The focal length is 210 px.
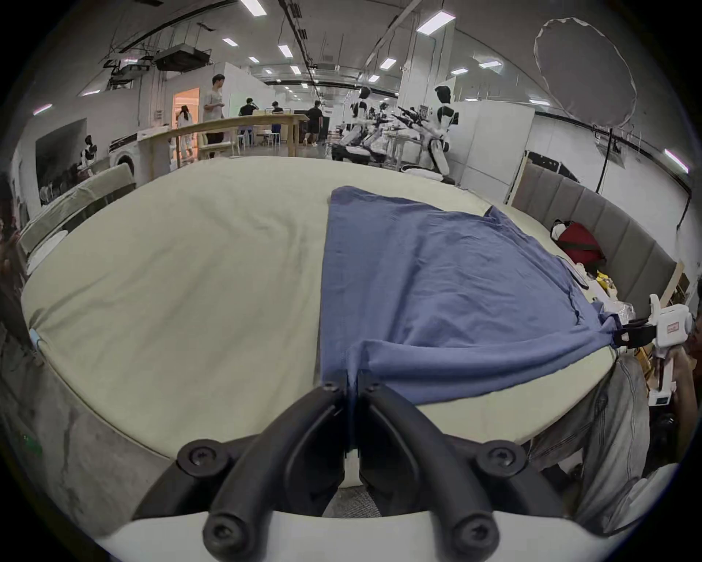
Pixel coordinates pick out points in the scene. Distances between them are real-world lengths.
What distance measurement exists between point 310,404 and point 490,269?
29.6 cm

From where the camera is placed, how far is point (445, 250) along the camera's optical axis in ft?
0.906

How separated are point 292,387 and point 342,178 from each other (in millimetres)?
630

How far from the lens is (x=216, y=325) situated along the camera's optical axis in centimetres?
14.4

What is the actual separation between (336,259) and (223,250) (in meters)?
0.142

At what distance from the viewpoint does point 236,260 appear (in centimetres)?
21.2

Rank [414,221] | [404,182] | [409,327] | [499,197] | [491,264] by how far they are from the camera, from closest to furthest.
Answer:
[409,327], [491,264], [414,221], [404,182], [499,197]

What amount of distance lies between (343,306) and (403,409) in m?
0.111

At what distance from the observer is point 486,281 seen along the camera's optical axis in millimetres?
236

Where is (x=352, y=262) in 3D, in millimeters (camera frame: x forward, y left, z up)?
(226, -1, 21)

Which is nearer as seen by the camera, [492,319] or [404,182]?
[492,319]

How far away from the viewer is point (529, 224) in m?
0.757

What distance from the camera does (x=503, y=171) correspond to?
2.077 metres

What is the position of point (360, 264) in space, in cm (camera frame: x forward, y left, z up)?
(22.4, -1.0, 1.9)

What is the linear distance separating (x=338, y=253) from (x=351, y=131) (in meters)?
3.886

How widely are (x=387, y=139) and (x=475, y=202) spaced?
4392 millimetres

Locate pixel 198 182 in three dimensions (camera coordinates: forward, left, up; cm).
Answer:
(48.1, 47.1, 30.5)

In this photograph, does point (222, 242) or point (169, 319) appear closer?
point (169, 319)

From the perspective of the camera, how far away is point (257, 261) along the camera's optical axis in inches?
8.51

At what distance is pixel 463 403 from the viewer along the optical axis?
123mm

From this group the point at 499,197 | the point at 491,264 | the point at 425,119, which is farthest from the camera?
the point at 499,197

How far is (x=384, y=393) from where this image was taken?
8.3cm

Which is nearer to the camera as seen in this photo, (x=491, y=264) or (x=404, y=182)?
(x=491, y=264)
